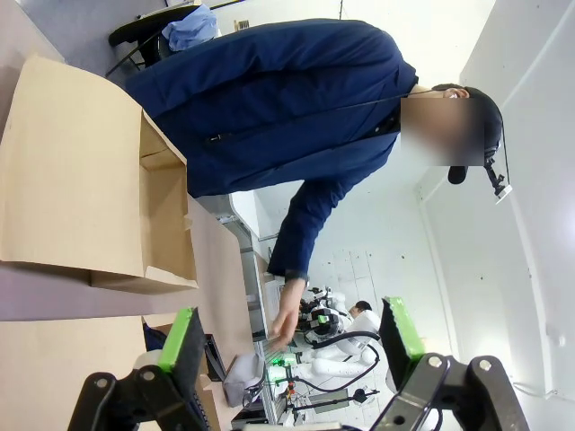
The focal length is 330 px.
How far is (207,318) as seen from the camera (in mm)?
739

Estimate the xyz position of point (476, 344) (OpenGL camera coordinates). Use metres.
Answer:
(1.815, -1.191, -2.600)

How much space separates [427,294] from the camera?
131.37 inches

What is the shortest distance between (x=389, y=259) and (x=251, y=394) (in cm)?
300.4

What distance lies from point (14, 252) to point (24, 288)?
0.191 feet

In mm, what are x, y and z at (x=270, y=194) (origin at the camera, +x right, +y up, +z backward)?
(-188, 296, -3717)

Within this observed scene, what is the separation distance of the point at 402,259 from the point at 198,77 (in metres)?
3.337

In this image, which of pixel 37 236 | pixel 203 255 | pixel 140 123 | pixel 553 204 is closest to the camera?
pixel 37 236

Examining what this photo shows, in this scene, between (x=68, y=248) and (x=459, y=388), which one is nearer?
(x=459, y=388)

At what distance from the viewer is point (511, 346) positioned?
6.720 ft

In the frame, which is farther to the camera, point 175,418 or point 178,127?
point 178,127

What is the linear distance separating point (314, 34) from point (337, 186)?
1.453 ft

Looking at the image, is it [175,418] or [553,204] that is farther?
[553,204]

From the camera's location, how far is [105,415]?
0.078m

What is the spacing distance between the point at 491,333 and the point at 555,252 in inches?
44.83

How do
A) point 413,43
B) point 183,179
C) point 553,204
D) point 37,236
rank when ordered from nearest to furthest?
point 37,236, point 183,179, point 553,204, point 413,43

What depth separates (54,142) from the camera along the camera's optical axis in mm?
253

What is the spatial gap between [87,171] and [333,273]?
3383 mm

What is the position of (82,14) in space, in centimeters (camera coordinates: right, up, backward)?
(-105.4, 105.7, -119.1)

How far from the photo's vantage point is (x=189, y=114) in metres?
0.693

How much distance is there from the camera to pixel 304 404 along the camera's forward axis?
230.8 cm

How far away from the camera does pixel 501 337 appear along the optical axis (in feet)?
7.214

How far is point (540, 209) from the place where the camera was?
1675 mm
